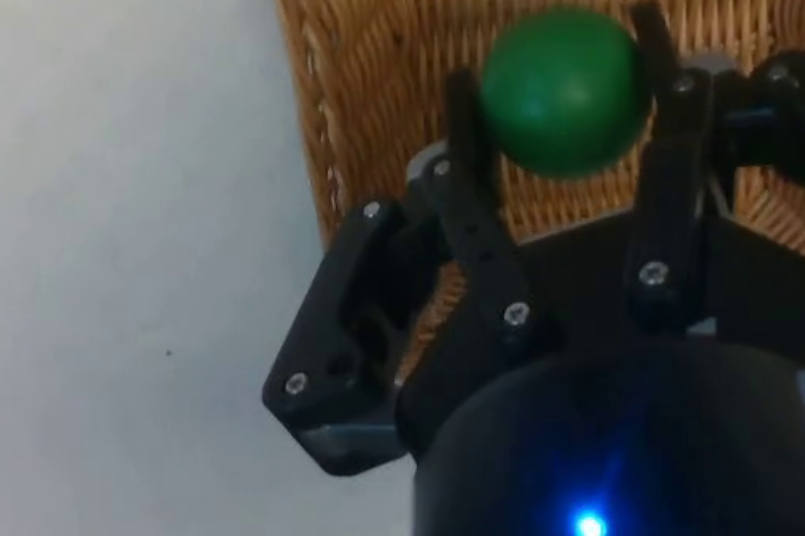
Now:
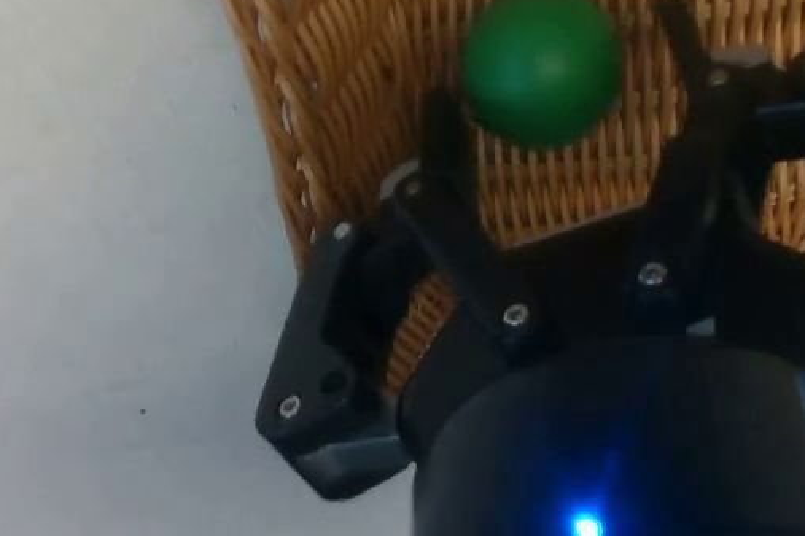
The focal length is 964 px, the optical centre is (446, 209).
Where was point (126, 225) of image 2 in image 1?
[163, 174]
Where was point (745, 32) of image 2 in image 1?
[702, 9]
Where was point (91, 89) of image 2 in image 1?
[140, 49]
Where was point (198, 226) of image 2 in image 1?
[226, 177]
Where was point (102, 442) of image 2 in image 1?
[130, 380]
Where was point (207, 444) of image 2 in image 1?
[224, 385]
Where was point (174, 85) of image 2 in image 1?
[212, 47]
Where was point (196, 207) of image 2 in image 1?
[226, 159]
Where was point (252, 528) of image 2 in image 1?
[261, 469]
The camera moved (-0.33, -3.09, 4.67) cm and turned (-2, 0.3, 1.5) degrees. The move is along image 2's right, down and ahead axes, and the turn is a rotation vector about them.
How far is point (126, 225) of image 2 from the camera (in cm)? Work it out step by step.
Match in image 1: (163, 174)
Lens distortion: small
Corrected for the turn = (163, 174) rotated by (2, -0.3, -1.5) degrees = (156, 148)
Parallax in y = 148 - 225 = -77 px
Pixels from centre = 148 - 209 = -61 px
Depth = (focal length * move down - pixels from centre * move ahead) / parallax = (964 * (-3.09) - (-61) * 4.67) / (-77) = (-2978.76 - (-284.87)) / (-77) = -2693.89 / (-77) = 35.0 cm
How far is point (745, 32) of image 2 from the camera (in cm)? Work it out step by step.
Match in image 1: (702, 9)
Lens distortion: small
Corrected for the turn = (702, 9) rotated by (2, -0.3, -1.5) degrees = (693, -33)
Parallax in y = -33 - 32 = -65 px
Pixels from centre = -33 - 209 = -242 px
Depth = (focal length * move down - pixels from centre * move ahead) / parallax = (964 * (-3.09) - (-242) * 4.67) / (-65) = (-2978.76 - (-1130.14)) / (-65) = -1848.62 / (-65) = 28.4 cm
